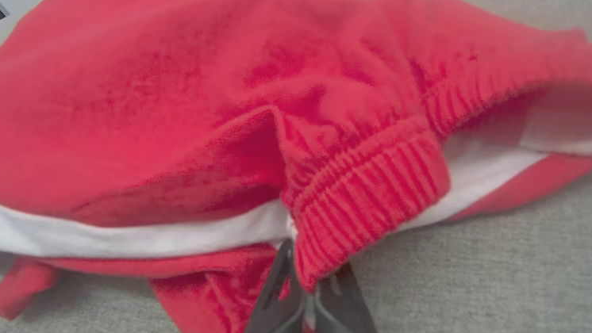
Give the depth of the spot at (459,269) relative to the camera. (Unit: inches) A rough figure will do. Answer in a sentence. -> In this image, the depth of the spot at (459,269) is roughly 4 in.
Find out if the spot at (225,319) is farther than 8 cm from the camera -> Yes
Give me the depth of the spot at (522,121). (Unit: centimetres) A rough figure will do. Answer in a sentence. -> The spot at (522,121) appears at a camera distance of 10 cm.
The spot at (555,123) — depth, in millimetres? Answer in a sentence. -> The spot at (555,123) appears at a camera distance of 96 mm.
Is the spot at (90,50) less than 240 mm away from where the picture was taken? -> Yes
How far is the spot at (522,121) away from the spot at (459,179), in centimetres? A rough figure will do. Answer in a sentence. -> The spot at (522,121) and the spot at (459,179) sit about 2 cm from each other.
